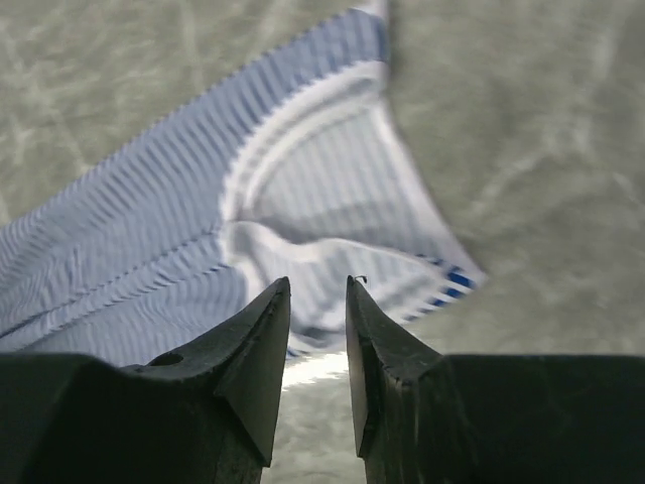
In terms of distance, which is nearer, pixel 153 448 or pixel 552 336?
pixel 153 448

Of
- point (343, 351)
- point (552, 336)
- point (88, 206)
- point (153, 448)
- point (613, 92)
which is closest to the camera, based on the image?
point (153, 448)

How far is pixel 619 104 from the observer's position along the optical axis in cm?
20.8

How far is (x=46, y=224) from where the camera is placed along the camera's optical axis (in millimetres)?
352

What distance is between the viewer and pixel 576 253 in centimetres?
22.2

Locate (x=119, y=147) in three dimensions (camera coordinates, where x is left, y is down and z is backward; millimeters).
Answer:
(170, -74, -316)

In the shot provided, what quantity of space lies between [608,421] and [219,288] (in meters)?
0.291

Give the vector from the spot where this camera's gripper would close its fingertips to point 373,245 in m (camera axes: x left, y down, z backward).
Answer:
(-0.033, -0.015, -0.108)

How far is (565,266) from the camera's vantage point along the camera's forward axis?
0.737 ft

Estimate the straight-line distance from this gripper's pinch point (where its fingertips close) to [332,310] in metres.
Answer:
0.115

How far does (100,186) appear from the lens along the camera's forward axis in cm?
32.7

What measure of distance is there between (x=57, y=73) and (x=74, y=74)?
0.018 meters

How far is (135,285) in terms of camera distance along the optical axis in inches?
12.85

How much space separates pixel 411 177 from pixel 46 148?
315mm

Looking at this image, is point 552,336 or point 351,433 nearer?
point 552,336

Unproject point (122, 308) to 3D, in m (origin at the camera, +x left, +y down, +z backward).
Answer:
(0.177, 0.058, -0.334)

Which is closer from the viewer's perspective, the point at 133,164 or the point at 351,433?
the point at 351,433

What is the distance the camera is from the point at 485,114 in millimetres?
229

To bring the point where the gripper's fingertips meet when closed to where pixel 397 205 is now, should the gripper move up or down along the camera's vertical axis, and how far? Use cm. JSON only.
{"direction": "up", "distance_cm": 4.0}

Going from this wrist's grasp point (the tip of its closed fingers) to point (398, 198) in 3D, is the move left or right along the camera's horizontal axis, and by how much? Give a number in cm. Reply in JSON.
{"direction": "right", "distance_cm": 4.8}

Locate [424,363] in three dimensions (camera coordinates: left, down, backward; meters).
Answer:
(-0.017, 0.023, -0.073)

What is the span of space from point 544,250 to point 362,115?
0.136m

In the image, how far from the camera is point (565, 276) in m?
0.225

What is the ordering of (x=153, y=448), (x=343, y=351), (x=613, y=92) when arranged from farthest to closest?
1. (x=343, y=351)
2. (x=613, y=92)
3. (x=153, y=448)

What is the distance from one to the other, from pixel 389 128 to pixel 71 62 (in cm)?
27.3

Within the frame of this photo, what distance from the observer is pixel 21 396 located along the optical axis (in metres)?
0.032

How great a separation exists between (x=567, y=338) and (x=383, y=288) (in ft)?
0.362
